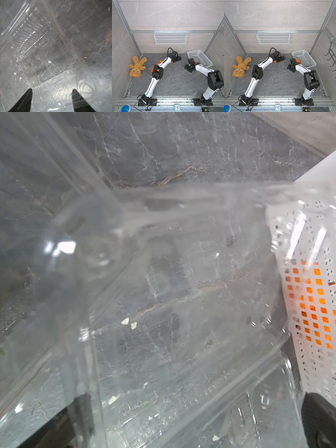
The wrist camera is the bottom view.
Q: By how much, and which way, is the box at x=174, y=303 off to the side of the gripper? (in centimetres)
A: 2 cm to the left
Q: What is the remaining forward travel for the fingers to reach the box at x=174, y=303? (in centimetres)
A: approx. 10 cm
